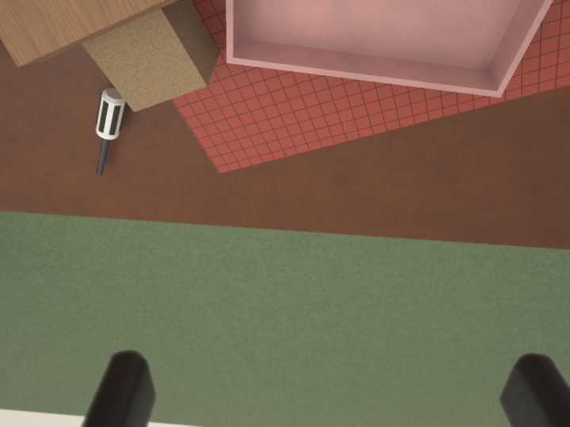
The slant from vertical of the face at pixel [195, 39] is 0 deg.
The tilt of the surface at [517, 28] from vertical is 0 deg.
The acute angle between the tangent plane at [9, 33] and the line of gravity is 72 deg.
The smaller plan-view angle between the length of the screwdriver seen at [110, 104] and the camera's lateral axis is 64 deg.
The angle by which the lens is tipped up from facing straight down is 47 deg.
